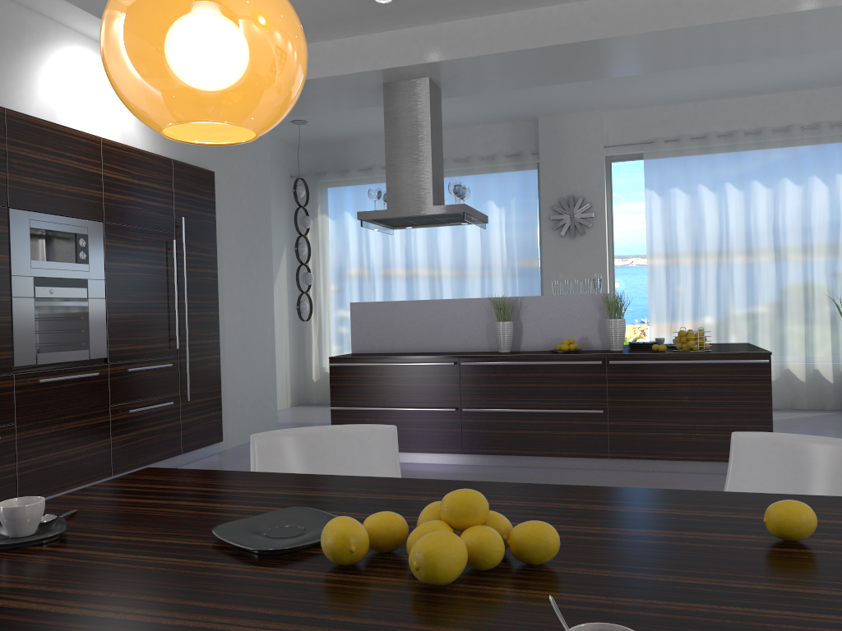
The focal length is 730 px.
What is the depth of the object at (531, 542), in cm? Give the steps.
Opposite edges: (507, 541), (560, 541)
True size ≈ 8.4 cm
Apparent size = 560 - 507 = 53 px
Distance from the camera = focal length × true size / apparent size = 730 × 8.4 / 53 = 115.7 cm
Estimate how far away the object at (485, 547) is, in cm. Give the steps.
Opposite edges: (481, 524), (481, 570)
True size ≈ 7.3 cm
Apparent size = 570 - 524 = 46 px
Distance from the camera = focal length × true size / apparent size = 730 × 7.3 / 46 = 115.8 cm
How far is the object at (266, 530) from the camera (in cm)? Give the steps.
Opposite edges: (223, 540), (335, 515)
True size ≈ 21.6 cm
Apparent size = √((335 - 223)² + (540 - 515)²) = 115 px
Distance from the camera = focal length × true size / apparent size = 730 × 21.6 / 115 = 137.1 cm
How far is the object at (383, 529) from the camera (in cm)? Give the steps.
Opposite edges: (363, 526), (408, 526)
True size ≈ 7.7 cm
Apparent size = 408 - 363 = 45 px
Distance from the camera = focal length × true size / apparent size = 730 × 7.7 / 45 = 124.9 cm
